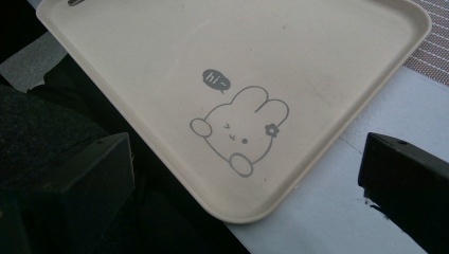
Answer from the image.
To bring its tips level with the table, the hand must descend 7cm.
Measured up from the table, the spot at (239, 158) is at 0cm.
